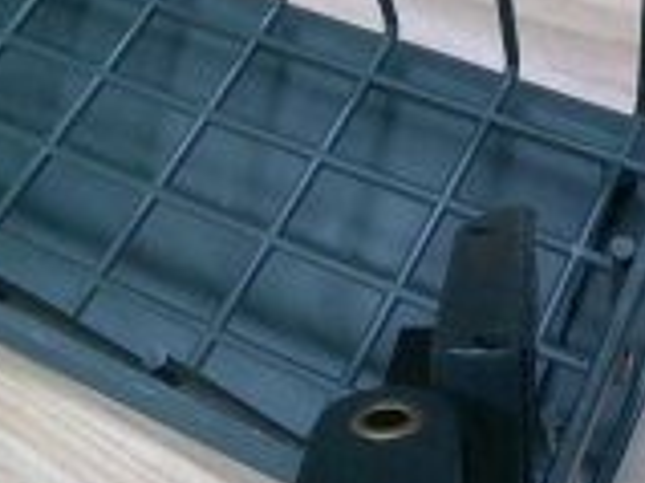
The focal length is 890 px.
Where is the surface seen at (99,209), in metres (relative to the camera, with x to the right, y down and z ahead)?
(-0.050, -0.007, 0.222)

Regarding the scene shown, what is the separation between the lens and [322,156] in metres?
0.20

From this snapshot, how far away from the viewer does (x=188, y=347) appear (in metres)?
0.21

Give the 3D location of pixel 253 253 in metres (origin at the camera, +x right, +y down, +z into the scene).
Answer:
(-0.014, 0.003, 0.207)

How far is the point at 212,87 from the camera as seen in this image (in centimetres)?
22.4

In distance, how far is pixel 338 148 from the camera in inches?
8.21

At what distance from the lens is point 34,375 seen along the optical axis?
0.747 ft

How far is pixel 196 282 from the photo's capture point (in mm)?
209

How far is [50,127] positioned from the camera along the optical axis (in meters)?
0.23

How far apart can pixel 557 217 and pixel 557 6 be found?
7.7 cm

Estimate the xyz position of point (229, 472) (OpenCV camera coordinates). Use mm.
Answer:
(-19, 51, 203)

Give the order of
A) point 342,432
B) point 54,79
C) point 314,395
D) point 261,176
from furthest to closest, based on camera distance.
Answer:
1. point 54,79
2. point 261,176
3. point 314,395
4. point 342,432

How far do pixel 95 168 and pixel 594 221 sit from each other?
0.379 feet

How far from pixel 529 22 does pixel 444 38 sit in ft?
0.08

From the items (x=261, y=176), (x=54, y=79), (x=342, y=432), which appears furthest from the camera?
(x=54, y=79)

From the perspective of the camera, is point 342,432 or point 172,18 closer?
point 342,432

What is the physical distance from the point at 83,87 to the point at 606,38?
13.1 cm

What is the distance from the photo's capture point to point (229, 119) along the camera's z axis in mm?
212

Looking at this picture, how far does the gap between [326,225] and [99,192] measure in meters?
0.06

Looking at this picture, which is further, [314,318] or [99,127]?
[99,127]

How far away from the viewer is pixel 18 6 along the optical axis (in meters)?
0.25

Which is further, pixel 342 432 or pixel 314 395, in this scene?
pixel 314 395

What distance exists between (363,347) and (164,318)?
48 millimetres
